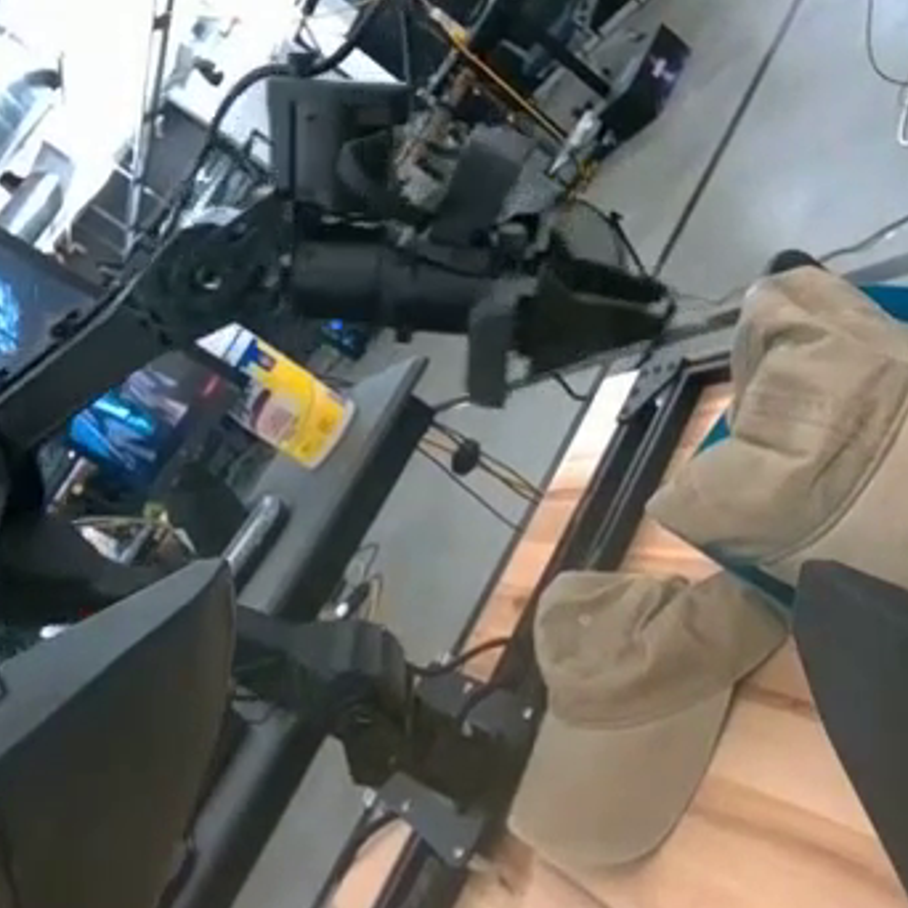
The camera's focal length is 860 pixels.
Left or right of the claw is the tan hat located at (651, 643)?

right

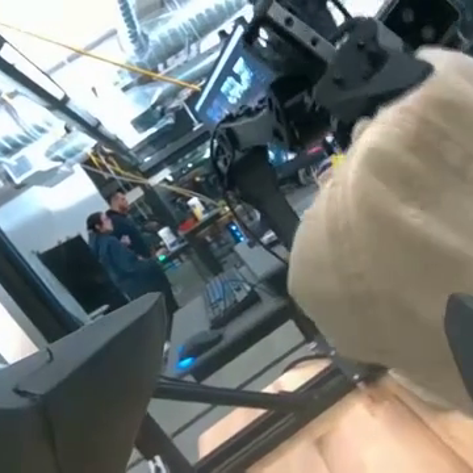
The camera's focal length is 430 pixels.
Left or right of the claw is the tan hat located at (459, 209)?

right

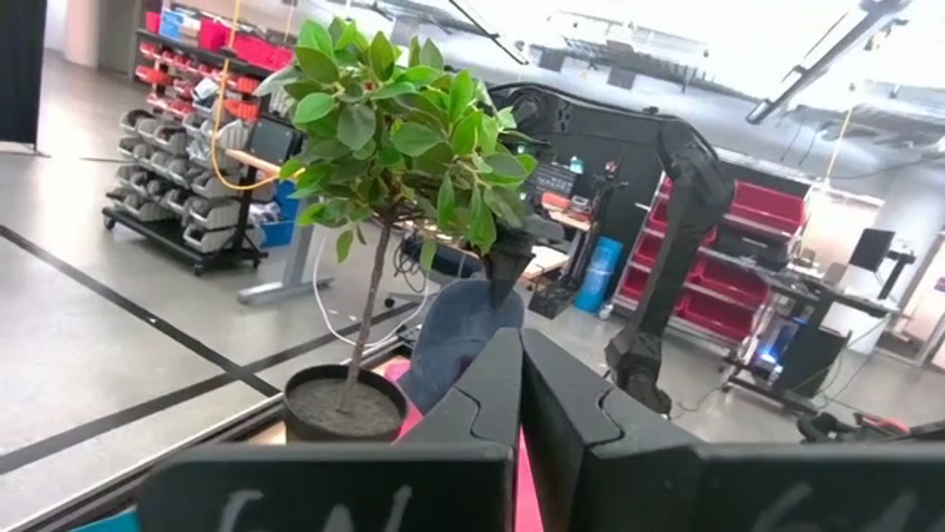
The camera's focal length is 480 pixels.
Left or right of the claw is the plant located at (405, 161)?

left

